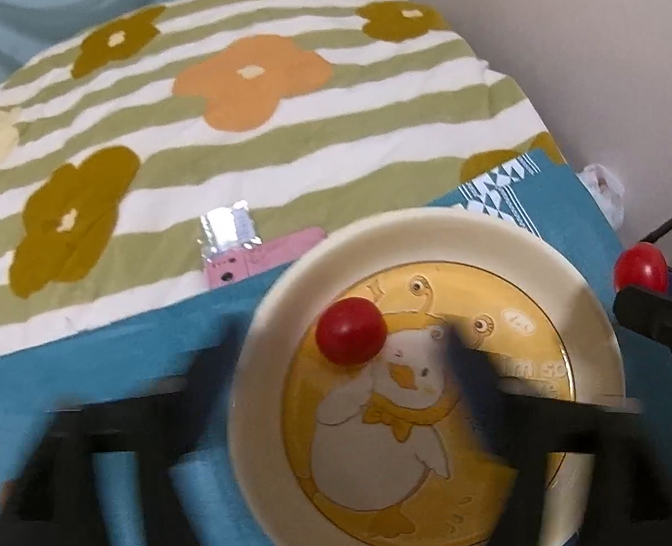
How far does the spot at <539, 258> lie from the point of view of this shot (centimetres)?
16.9 centimetres
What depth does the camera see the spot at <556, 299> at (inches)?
6.7 inches
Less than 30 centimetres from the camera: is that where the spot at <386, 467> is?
yes
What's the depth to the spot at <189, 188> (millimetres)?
443 millimetres
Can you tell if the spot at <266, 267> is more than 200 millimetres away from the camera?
yes
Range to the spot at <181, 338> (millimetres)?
179 millimetres
